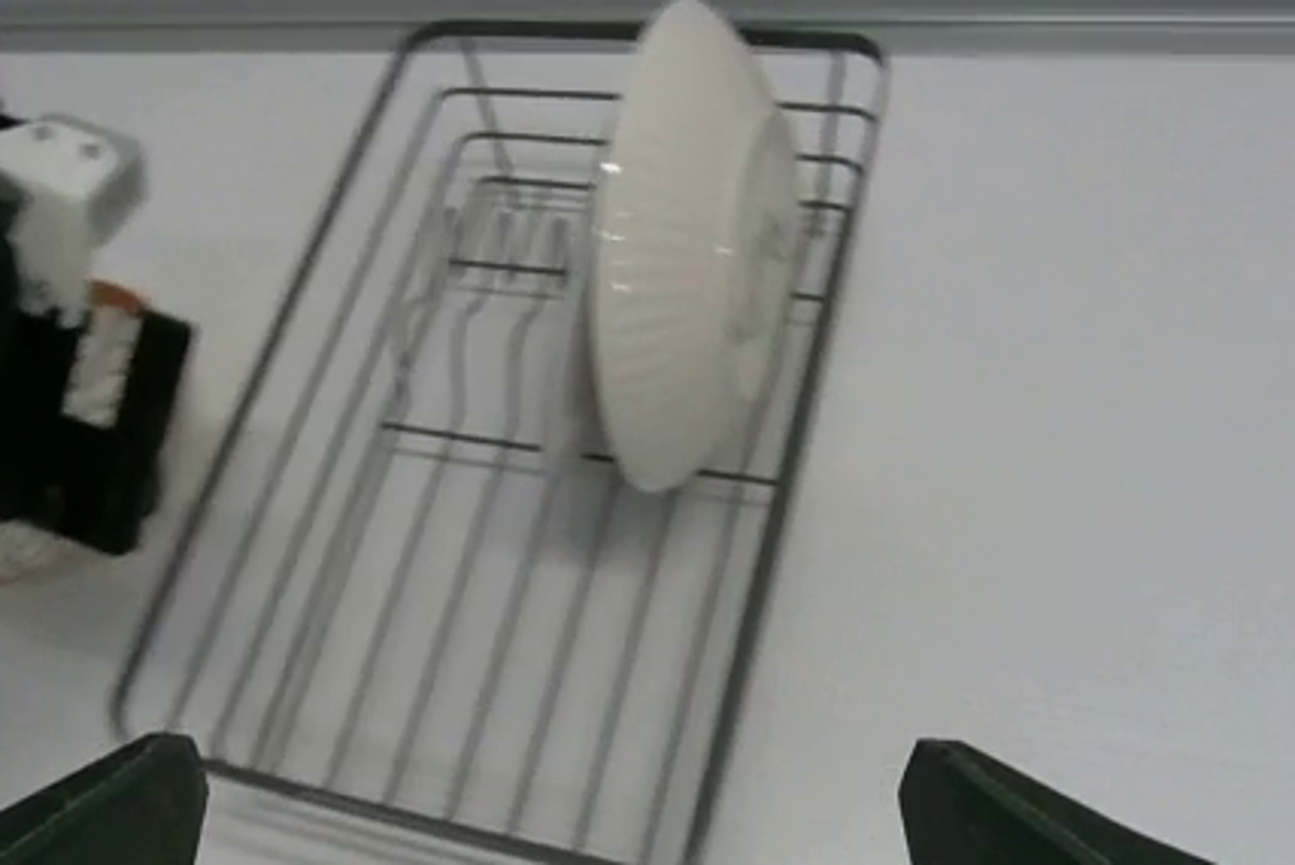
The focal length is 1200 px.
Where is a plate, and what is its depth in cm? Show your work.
Pixel: (699, 220)
Edges: (688, 473), (704, 6)
Size in the image = sqrt((704 - 688)**2 + (473 - 6)**2) = 467 px
Actual size ~ 18.1 cm
Distance = focal length * actual size / size in the image = 1200 * 18.1 / 467 = 46.5 cm
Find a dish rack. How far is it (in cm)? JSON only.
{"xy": [423, 623], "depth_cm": 58.6}
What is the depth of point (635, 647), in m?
0.559
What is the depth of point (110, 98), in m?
0.804
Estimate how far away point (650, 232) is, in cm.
42.4
